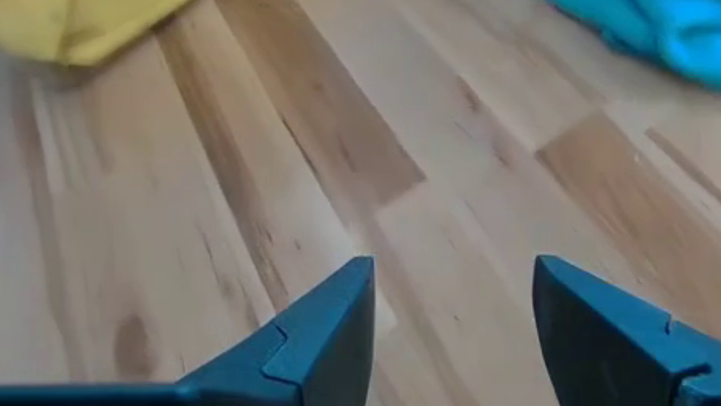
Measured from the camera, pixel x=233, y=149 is 278 mm away.
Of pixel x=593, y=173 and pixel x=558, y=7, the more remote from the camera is pixel x=558, y=7.
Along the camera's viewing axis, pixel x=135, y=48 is 343 mm out.
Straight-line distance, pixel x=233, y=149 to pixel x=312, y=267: 86 mm.
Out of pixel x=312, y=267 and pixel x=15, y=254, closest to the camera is pixel x=312, y=267.
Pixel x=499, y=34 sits 259 mm from the camera.
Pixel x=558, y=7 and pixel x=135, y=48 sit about 262 mm from each other.
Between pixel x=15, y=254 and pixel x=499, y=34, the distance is 282 mm.
